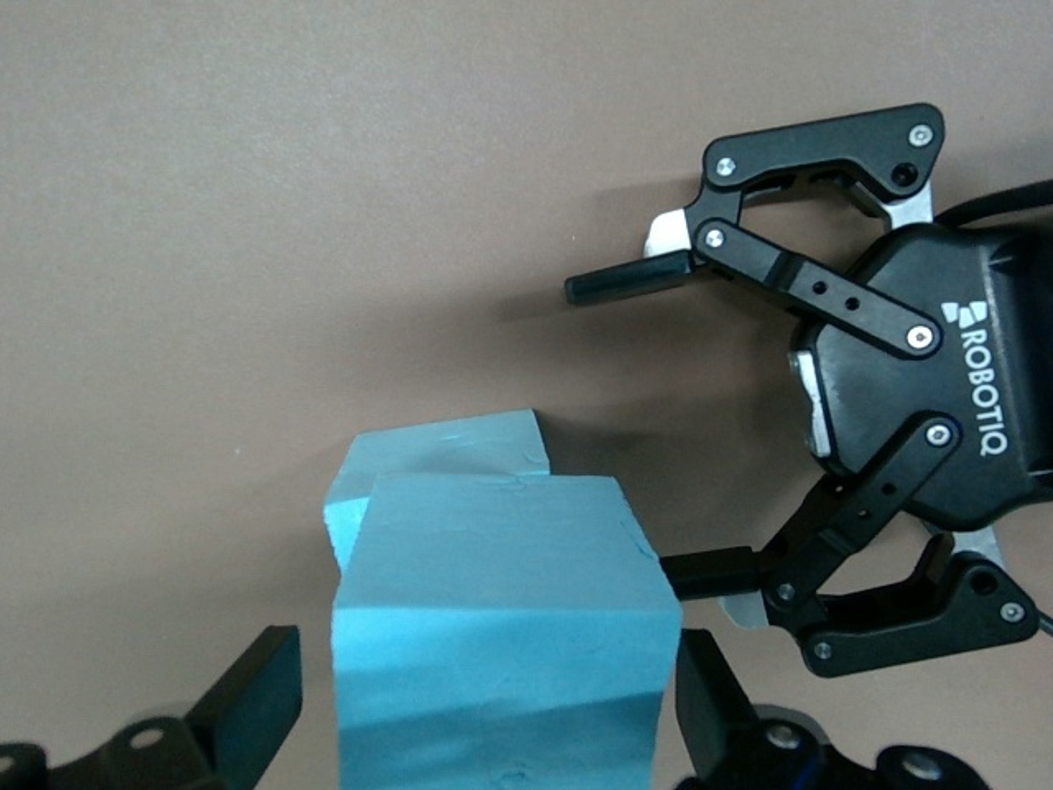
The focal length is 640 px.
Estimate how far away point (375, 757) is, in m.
0.116
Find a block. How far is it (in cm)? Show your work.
Location: (505, 609)
Edge pixels: (333, 632), (678, 632)
Size in the image = 678 − 333 = 345 px
Actual size ≈ 6.0 cm
Depth = focal length × actual size / size in the image = 640 × 6.0 / 345 = 11.1 cm
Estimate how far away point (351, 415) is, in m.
0.223
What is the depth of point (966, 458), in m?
0.157
